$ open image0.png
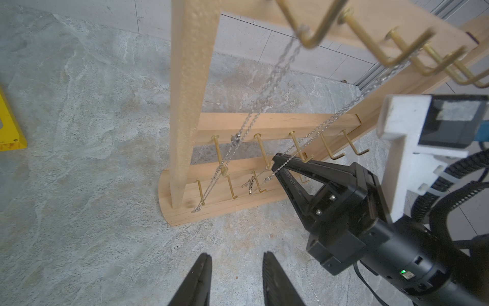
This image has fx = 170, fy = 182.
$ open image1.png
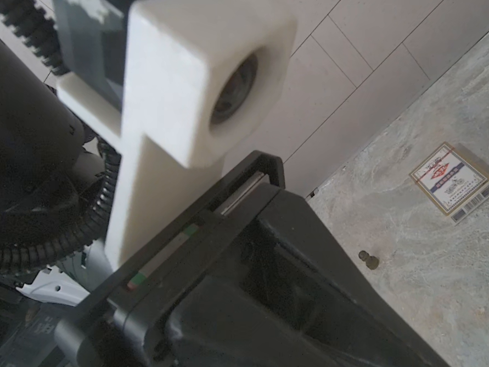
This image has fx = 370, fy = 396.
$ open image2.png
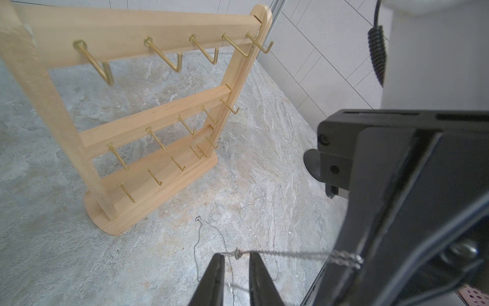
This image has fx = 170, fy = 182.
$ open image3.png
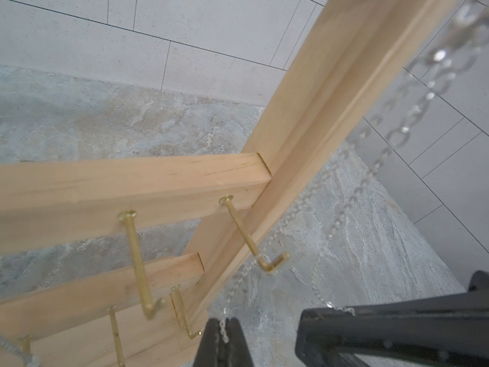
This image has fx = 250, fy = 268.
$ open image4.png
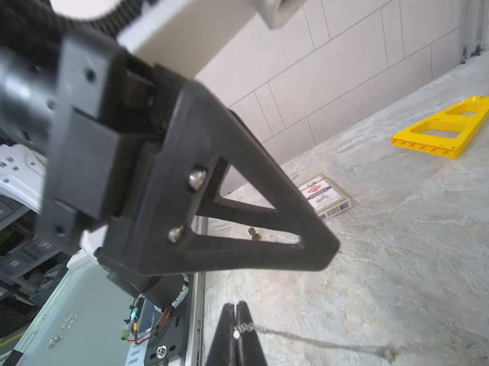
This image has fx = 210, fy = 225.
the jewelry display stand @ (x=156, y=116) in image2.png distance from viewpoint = 7 in
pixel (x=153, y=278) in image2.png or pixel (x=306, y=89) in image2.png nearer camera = pixel (x=153, y=278) in image2.png
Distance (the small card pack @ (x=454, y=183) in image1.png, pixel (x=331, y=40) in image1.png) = 12 in
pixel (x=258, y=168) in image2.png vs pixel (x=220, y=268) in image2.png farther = pixel (x=258, y=168) in image2.png
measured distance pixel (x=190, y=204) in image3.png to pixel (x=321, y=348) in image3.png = 3 in
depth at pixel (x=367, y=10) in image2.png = 19 in
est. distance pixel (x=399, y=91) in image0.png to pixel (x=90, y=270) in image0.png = 15 in
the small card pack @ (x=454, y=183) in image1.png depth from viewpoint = 16 in
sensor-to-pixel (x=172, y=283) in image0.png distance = 9 in
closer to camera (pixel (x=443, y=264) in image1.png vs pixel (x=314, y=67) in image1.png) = pixel (x=443, y=264) in image1.png
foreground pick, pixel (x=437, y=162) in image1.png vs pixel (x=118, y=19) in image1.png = pixel (x=118, y=19) in image1.png
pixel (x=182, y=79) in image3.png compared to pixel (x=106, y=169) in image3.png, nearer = pixel (x=106, y=169) in image3.png
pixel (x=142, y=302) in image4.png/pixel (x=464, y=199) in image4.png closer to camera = pixel (x=464, y=199) in image4.png
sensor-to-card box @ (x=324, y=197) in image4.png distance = 14 in
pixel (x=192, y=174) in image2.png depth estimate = 14 in
